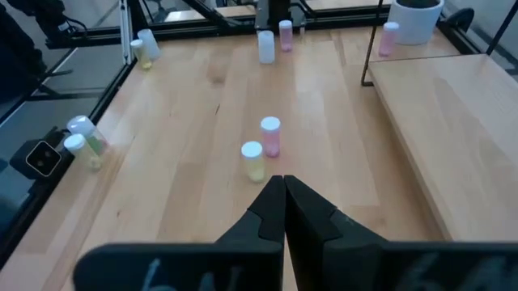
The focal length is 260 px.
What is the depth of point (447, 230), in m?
0.253
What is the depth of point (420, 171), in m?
0.301
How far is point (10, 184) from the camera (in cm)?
41.3
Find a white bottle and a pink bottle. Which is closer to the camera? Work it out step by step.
White bottle: at (265, 36), depth ~ 53.7 cm
Pink bottle: at (270, 122), depth ~ 36.0 cm
Compare the depths: 36.0 < 53.7
Closer to the camera: pink bottle
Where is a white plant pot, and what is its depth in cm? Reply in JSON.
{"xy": [416, 19], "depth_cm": 53.0}
